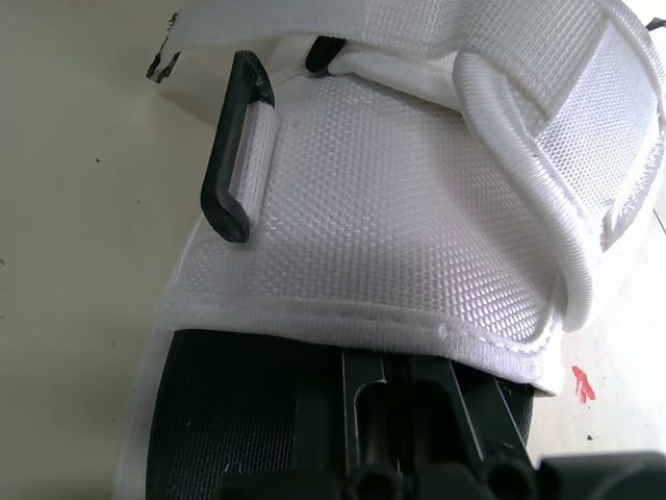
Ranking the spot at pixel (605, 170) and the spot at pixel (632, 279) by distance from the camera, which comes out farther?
Farther: the spot at pixel (632, 279)
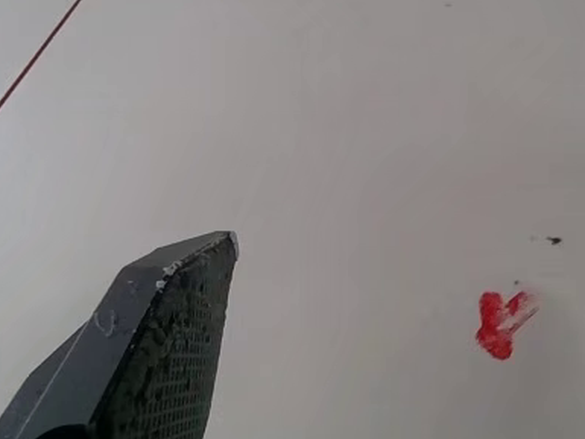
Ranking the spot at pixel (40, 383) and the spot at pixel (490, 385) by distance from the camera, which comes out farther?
Farther: the spot at pixel (490, 385)
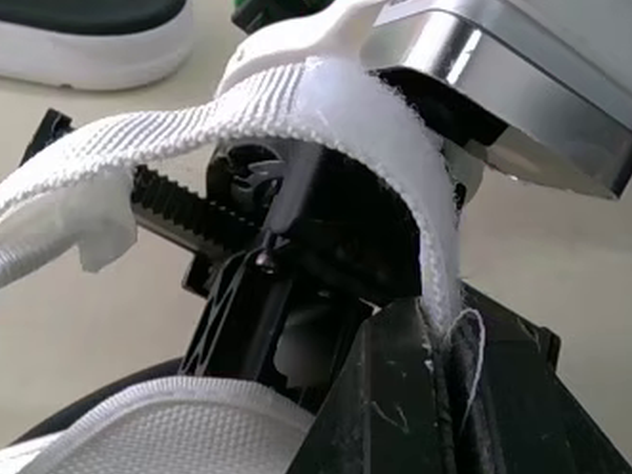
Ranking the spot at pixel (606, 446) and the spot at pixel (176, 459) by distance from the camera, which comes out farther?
Farther: the spot at pixel (176, 459)
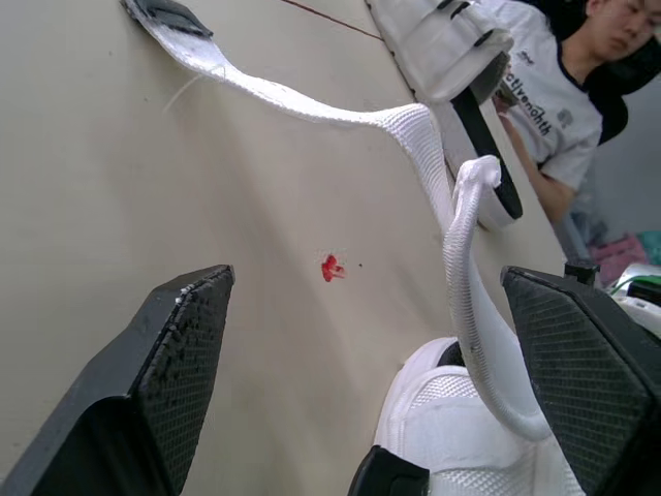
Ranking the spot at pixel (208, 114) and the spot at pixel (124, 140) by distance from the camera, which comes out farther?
Farther: the spot at pixel (208, 114)
